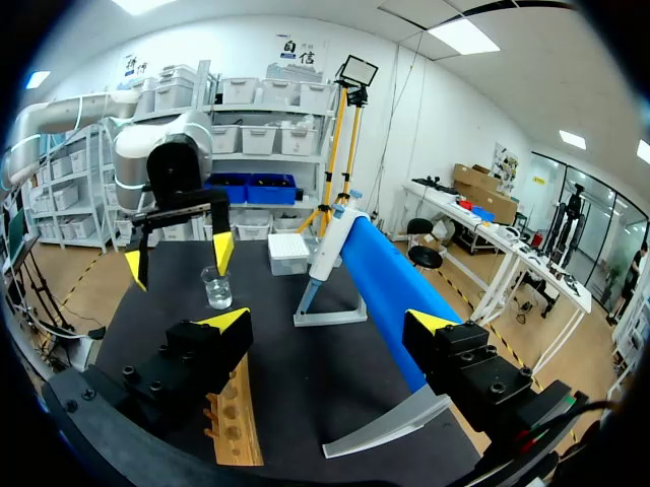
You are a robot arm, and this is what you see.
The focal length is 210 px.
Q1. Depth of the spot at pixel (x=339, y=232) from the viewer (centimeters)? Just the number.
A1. 29.9

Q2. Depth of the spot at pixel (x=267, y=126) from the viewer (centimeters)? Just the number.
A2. 143.8

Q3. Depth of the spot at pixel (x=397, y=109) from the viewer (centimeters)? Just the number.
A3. 219.4

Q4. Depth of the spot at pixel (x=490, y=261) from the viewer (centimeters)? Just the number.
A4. 252.9

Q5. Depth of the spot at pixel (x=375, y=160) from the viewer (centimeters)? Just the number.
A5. 242.2

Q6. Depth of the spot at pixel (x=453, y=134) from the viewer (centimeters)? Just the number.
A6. 253.0

